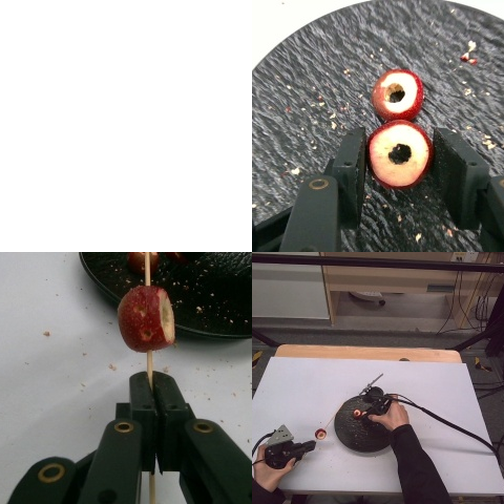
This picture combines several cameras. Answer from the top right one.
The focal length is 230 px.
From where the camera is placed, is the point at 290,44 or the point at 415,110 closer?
the point at 415,110

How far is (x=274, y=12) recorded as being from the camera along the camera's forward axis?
17.4cm

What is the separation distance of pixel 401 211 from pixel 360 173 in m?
0.058

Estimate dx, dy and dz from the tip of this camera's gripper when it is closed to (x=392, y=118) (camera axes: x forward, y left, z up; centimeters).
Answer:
(0.8, 0.2, 1.1)

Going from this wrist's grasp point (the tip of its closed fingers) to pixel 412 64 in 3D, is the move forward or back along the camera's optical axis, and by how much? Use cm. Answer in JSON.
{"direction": "forward", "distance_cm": 2.3}

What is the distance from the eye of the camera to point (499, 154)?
0.120 metres

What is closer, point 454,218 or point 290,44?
point 454,218

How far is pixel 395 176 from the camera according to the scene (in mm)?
95

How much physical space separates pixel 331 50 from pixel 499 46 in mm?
97

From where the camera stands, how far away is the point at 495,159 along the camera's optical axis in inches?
4.74

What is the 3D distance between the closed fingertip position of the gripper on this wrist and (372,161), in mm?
23

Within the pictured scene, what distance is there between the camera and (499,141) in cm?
12.1

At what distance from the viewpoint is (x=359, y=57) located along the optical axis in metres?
0.140

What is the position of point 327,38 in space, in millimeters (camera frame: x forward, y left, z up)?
(140, 31, 54)

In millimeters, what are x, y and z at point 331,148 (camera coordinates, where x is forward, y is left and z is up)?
(137, 28, -14)

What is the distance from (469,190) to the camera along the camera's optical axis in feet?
0.234

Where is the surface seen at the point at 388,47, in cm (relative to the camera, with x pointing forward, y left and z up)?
(13.8, -0.6, 4.7)

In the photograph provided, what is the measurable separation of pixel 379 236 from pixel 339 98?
0.272 ft

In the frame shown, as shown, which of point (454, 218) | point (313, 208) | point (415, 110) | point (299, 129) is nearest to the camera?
point (313, 208)

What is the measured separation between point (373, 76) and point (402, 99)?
0.027m

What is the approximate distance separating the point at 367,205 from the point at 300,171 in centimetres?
4.4

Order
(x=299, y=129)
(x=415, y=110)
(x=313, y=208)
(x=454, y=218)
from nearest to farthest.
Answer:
(x=313, y=208) < (x=454, y=218) < (x=415, y=110) < (x=299, y=129)

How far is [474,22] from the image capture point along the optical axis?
4.99 inches

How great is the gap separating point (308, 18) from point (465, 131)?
0.137 m

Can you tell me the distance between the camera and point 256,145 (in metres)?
0.137

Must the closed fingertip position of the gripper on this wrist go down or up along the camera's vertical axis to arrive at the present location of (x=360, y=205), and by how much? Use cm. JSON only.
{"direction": "down", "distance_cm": 2.1}

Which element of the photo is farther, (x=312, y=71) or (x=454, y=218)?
(x=312, y=71)
